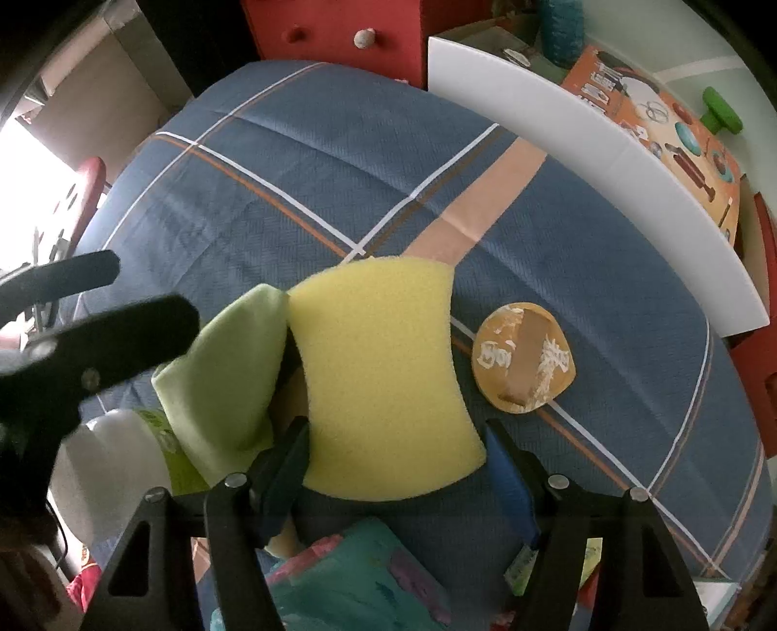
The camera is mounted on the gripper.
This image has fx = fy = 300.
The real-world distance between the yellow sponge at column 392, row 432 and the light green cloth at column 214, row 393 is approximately 7.1 centimetres.
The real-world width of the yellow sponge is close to 5.7 centimetres.
